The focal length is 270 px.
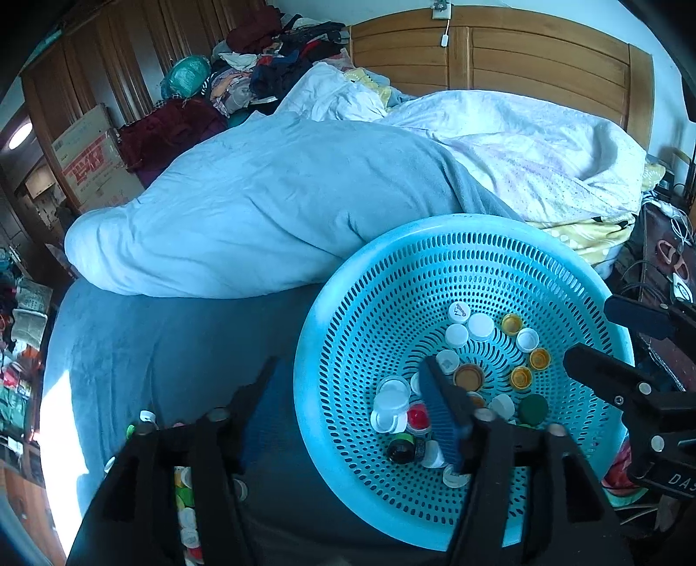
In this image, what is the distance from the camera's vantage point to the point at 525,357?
288mm

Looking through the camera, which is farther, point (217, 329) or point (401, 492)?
point (217, 329)

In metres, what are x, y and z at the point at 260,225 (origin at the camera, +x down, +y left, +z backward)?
(-0.139, 0.175, -0.502)

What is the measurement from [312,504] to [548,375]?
1.079 ft

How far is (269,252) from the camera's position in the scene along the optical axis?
46.7 centimetres

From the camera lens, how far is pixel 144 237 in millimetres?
610

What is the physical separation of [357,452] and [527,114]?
0.763m

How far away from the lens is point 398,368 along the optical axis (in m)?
0.325

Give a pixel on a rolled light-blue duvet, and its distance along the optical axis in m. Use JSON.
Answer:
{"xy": [261, 209], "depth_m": 0.507}

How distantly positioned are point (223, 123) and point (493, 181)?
1515 millimetres

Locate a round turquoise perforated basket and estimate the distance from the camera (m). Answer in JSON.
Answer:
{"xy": [330, 314], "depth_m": 0.278}

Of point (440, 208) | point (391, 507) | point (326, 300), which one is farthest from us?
point (440, 208)

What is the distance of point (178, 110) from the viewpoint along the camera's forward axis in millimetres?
991

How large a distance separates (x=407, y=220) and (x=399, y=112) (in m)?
0.504

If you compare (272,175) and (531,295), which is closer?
(531,295)

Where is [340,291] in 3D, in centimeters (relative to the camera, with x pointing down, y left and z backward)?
(-0.4, 0.8, -29.0)

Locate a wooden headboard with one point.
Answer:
(521, 57)

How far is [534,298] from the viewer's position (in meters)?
0.299

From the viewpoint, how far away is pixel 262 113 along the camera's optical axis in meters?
1.118

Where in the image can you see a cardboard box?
(92, 156)

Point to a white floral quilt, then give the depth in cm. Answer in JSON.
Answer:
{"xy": [543, 156], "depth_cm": 38.8}

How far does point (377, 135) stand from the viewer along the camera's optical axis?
48.9cm
